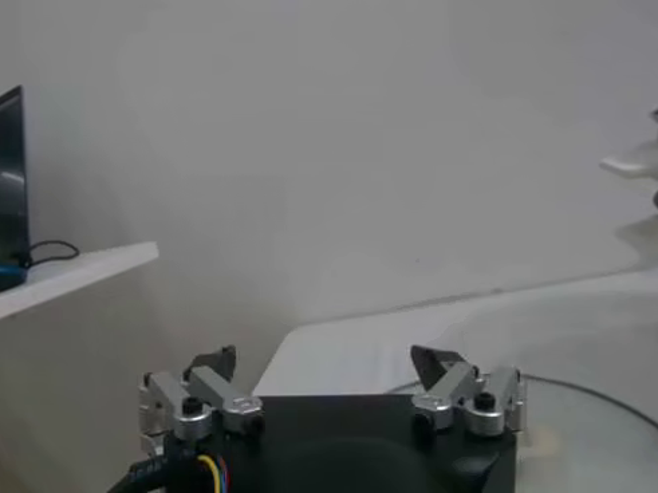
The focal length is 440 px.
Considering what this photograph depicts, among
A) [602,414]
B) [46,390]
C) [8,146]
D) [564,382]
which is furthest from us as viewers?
[46,390]

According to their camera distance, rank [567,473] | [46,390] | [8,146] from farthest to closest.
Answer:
[46,390], [8,146], [567,473]

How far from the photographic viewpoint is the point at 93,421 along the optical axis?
34.35 inches

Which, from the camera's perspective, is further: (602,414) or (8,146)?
(8,146)

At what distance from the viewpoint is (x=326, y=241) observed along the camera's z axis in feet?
2.299

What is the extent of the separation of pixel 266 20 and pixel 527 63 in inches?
14.50

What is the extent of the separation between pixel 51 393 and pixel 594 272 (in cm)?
101.9

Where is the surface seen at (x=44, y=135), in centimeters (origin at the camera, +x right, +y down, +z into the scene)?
(-50.6, -19.7, 75.0)

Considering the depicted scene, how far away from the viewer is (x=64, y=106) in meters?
0.731

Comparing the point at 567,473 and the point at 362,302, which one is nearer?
the point at 567,473

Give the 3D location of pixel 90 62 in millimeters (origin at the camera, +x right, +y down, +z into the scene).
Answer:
(-396, -306, 705)

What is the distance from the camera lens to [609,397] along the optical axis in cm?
38.7

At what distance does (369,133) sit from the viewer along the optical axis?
653mm

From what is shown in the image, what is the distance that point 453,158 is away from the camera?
25.22 inches

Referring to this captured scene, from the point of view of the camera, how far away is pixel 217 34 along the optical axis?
0.659m

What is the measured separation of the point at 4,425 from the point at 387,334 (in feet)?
2.973

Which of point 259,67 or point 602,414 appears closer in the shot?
point 602,414

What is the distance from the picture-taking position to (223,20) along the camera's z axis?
652mm

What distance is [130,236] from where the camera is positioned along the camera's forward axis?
76.1 cm

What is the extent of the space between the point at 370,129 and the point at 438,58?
0.130 metres

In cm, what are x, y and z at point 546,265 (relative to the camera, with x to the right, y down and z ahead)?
(31.1, 2.8, 65.0)

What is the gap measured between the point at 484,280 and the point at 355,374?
0.269m

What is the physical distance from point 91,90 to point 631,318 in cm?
83.8
